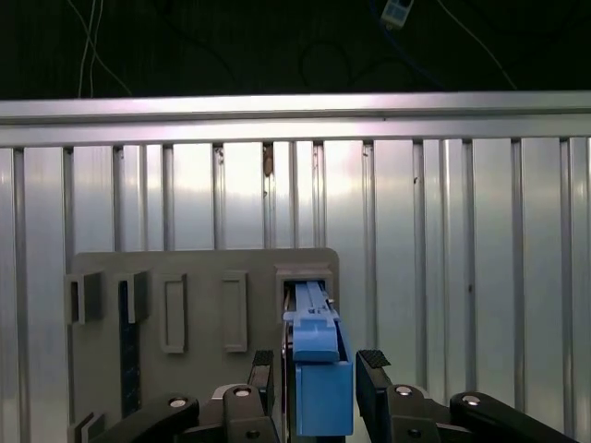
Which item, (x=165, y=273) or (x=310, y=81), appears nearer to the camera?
(x=165, y=273)

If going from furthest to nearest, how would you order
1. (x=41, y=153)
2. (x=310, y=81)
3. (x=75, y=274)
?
(x=310, y=81) > (x=41, y=153) > (x=75, y=274)

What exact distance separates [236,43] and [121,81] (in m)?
0.37

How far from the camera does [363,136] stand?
291 mm

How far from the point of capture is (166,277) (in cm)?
27.1

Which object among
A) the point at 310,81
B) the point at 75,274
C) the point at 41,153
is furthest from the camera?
the point at 310,81

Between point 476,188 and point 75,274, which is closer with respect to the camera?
point 75,274

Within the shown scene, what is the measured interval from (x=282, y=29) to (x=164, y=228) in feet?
3.28

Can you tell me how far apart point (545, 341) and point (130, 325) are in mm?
322

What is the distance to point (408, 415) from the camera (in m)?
0.10

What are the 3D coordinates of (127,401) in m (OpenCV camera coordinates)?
(-0.119, 0.127, 0.262)

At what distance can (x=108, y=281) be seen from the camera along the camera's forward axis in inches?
11.03

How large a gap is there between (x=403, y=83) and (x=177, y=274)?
1.03m

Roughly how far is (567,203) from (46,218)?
0.42 meters

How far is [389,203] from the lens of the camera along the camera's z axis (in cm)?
29.1

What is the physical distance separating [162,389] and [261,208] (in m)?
0.16

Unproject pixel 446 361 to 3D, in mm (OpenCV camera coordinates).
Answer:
(122, 108, 291)

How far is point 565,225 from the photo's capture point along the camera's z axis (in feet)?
0.96

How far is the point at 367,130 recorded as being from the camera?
0.29 m

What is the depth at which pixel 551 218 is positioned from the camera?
290mm

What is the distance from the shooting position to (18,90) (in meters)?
1.10

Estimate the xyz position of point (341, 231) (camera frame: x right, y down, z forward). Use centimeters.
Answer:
(3.8, 0.4, 29.0)
